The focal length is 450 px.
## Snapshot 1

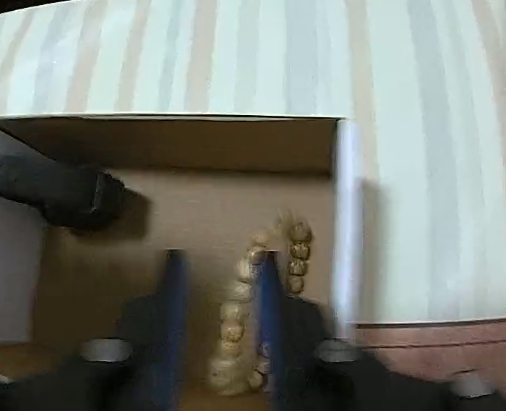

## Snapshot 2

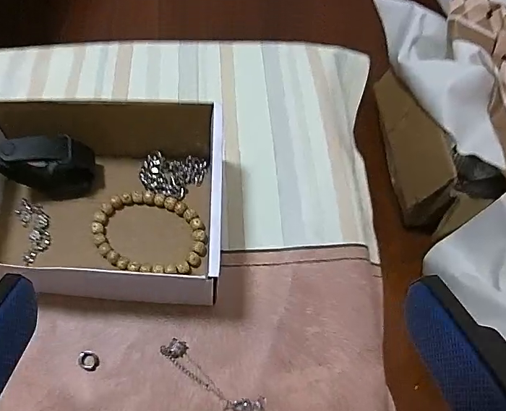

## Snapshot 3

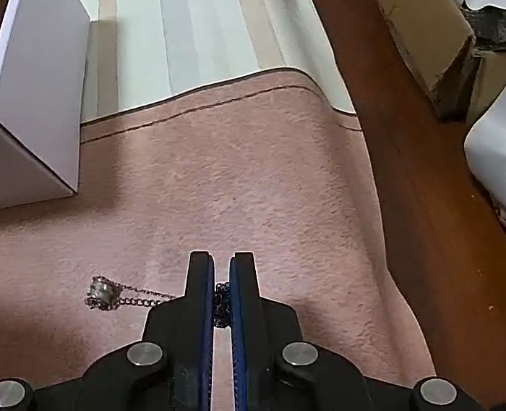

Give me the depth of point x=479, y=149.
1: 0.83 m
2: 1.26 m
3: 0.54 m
3
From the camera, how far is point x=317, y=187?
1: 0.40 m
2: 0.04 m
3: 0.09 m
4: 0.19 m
4
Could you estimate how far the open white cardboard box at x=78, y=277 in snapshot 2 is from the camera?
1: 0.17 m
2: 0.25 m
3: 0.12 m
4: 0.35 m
2
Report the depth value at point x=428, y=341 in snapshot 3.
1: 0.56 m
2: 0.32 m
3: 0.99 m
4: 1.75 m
1
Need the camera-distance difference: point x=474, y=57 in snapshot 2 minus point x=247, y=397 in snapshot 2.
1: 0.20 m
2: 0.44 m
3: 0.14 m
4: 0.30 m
2
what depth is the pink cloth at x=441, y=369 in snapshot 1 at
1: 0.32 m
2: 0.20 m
2
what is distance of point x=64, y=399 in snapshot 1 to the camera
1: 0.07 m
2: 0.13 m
1
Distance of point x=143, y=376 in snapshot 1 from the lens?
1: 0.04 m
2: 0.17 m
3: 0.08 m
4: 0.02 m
3
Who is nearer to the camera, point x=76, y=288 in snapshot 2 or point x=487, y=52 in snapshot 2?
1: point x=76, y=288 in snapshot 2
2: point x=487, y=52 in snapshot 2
1
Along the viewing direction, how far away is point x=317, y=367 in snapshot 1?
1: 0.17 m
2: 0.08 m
2
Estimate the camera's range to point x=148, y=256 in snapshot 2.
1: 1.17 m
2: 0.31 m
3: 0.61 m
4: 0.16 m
2
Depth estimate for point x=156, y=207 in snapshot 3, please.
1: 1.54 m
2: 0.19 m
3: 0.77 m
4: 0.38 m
2
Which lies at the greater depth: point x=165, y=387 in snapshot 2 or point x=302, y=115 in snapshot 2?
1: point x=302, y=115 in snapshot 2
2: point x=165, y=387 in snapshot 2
1
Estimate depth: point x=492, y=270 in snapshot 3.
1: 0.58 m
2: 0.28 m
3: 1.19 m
1
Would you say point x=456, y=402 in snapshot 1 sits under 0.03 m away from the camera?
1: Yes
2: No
2
